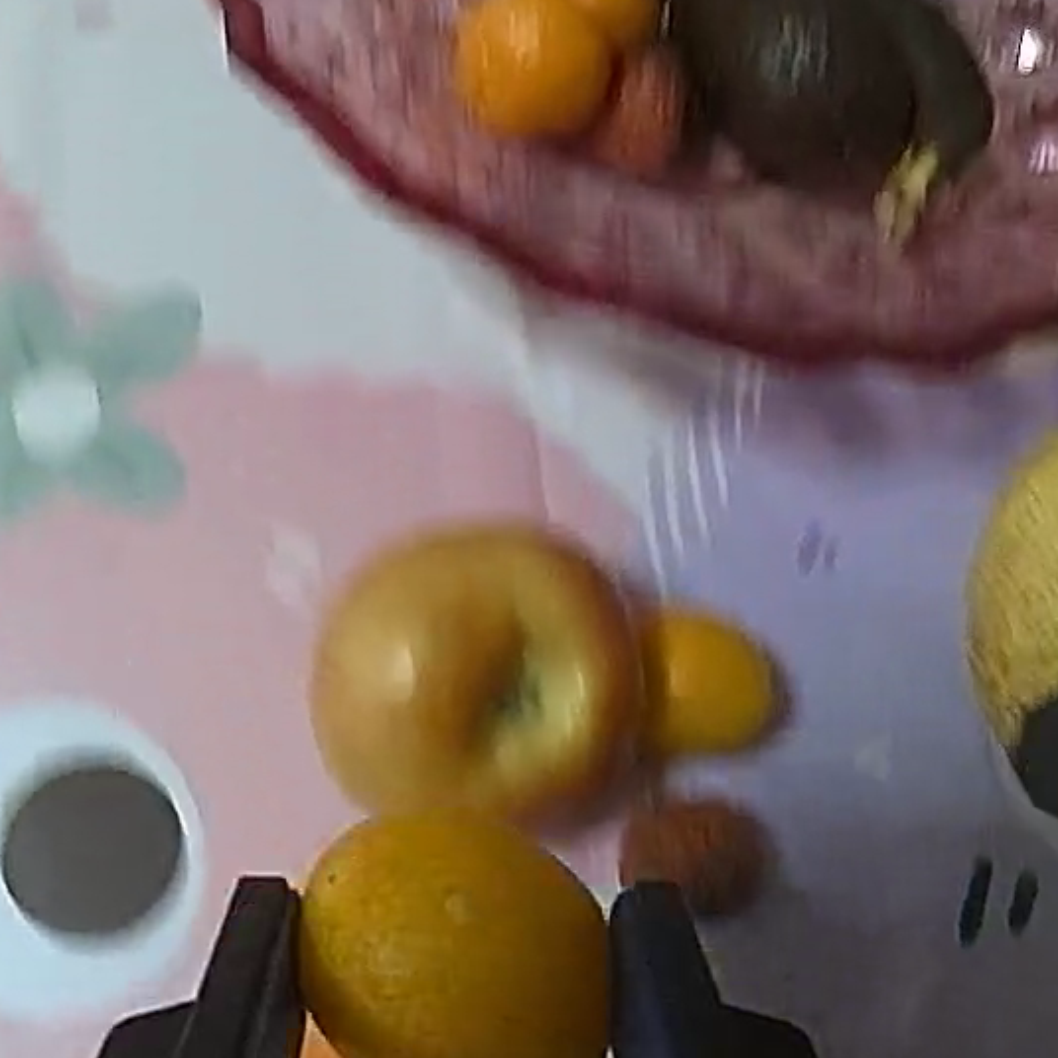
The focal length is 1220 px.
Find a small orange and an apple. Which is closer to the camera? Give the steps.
Small orange: at (713, 683), depth: about 25.2 cm
Apple: at (476, 670), depth: about 21.5 cm
Comparison: 21.5 < 25.2
Closer to the camera: apple
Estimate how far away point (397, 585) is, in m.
0.22
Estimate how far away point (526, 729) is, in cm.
22.3
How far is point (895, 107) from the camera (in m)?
0.29
